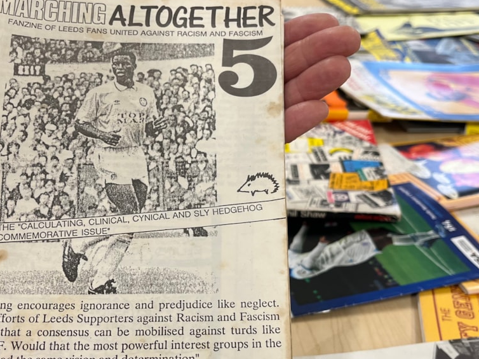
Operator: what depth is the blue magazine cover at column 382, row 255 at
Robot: 529 millimeters, roughly.
